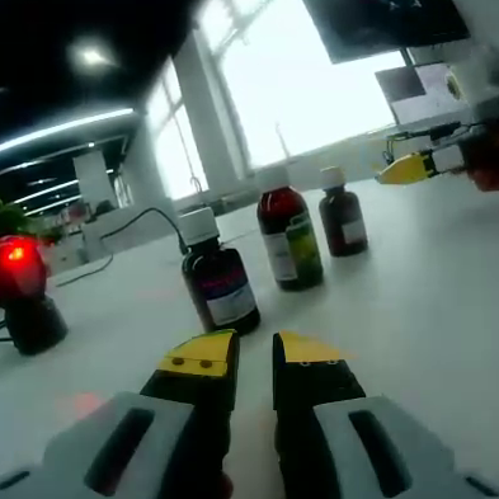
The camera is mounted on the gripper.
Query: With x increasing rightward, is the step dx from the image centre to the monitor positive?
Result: Yes.
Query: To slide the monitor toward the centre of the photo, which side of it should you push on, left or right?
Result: Right.
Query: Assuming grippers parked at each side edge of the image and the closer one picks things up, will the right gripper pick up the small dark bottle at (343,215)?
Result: Yes.
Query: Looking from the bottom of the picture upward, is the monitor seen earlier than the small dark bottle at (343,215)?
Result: No.
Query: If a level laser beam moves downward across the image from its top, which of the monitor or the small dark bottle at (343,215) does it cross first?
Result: The monitor.
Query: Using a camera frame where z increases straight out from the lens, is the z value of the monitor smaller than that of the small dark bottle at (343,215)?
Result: No.
